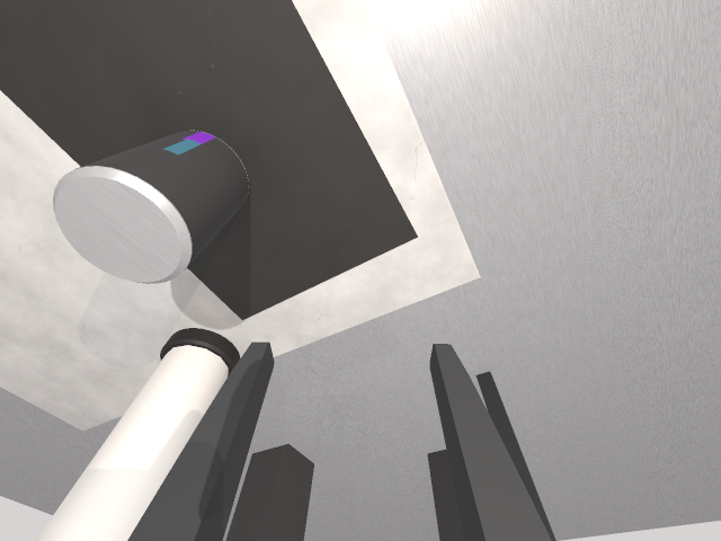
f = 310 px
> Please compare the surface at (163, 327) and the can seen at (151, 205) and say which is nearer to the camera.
can seen at (151, 205)
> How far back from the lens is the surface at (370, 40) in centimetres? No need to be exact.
21
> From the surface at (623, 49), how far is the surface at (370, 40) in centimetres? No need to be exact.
114
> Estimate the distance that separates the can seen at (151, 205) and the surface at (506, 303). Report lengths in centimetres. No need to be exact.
152
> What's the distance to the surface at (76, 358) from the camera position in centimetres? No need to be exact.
41
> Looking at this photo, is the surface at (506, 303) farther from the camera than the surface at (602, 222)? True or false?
True
